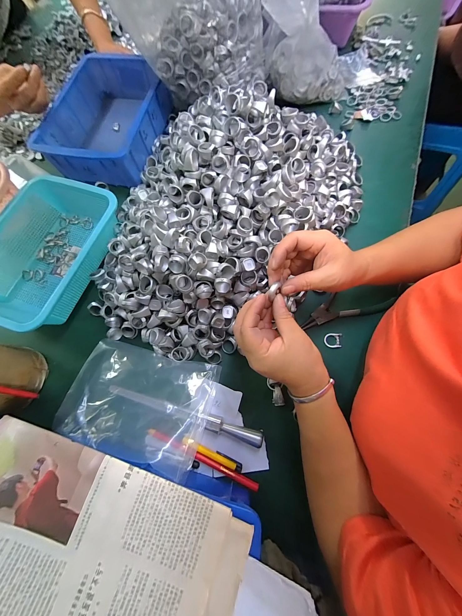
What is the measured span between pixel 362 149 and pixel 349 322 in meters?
0.366

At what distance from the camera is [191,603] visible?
0.639 ft

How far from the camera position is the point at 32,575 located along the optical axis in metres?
0.199

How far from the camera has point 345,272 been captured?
25.2 cm

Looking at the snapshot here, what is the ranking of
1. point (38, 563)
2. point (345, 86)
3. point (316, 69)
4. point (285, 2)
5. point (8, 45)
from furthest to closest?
point (8, 45) > point (345, 86) > point (316, 69) > point (285, 2) > point (38, 563)

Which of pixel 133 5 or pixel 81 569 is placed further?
pixel 133 5

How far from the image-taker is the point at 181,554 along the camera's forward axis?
207 millimetres

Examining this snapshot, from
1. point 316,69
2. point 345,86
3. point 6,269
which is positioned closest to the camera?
point 6,269

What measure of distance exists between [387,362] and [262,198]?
27.5cm

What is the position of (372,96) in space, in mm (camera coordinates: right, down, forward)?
(303, -454, 483)

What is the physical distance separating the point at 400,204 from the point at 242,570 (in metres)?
0.563

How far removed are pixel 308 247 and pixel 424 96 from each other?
54.3cm

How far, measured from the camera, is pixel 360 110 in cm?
48.0

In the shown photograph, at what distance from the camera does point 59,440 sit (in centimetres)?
23.6

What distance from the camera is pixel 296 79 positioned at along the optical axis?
46.2 centimetres

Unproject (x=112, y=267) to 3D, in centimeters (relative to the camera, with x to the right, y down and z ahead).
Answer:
(-19.7, -6.7, 37.5)

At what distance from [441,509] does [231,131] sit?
0.475 metres

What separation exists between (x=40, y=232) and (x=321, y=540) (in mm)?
637

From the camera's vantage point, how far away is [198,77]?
421mm

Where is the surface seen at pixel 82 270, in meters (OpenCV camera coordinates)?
(-0.257, -0.066, 0.390)

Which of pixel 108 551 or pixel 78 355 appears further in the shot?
pixel 78 355

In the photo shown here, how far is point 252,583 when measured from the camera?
203mm

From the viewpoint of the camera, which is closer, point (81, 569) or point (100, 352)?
point (81, 569)
